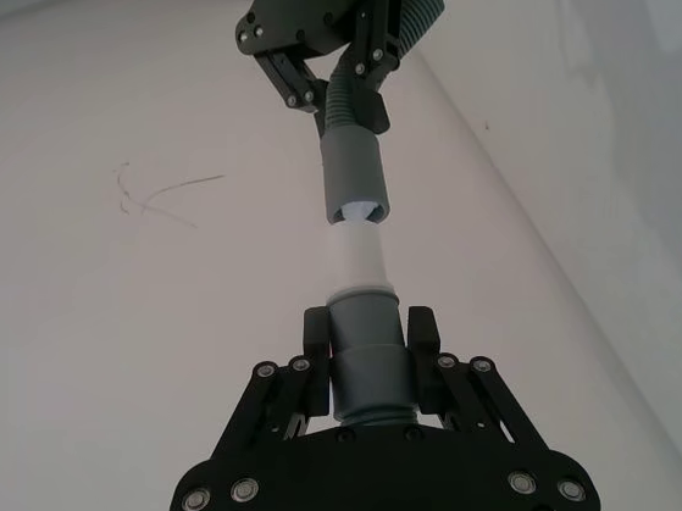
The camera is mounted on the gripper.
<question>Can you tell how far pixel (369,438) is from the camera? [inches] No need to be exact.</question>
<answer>Around 5 in.</answer>
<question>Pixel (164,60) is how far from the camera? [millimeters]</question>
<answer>Around 605 mm.</answer>
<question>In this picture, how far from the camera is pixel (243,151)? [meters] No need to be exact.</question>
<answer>Around 0.55 m.</answer>
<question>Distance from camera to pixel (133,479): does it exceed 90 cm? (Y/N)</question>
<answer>N.</answer>
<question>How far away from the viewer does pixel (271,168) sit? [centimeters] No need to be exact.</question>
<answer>Around 54 cm.</answer>
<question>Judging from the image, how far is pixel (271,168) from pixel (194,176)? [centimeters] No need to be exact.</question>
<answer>Around 9 cm.</answer>
